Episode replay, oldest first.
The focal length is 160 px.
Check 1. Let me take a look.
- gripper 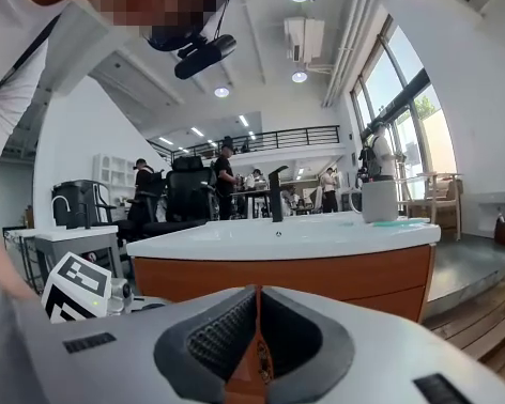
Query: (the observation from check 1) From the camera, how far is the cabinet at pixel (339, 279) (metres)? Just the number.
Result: 0.22
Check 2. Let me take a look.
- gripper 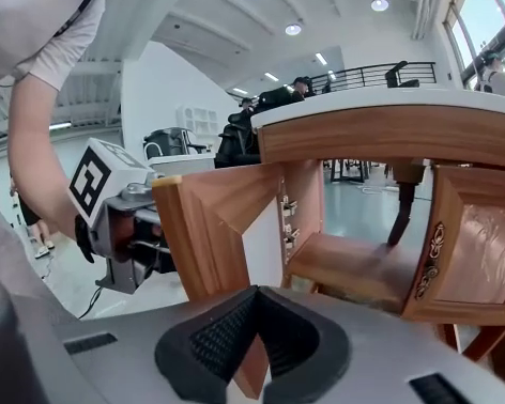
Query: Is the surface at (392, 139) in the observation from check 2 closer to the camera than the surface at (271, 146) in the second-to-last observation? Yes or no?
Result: yes
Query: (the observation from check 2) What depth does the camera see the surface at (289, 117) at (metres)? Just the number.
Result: 0.27
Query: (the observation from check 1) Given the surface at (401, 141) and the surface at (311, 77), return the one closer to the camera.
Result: surface at (401, 141)
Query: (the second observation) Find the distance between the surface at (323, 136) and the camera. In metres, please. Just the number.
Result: 0.24
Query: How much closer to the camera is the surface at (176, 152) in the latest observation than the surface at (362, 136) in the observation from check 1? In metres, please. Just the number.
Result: 2.47
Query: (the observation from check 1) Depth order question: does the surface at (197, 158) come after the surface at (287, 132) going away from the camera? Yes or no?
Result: no
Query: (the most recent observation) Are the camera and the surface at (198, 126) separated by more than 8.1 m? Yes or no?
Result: no
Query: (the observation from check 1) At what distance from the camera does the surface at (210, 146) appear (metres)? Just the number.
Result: 7.73
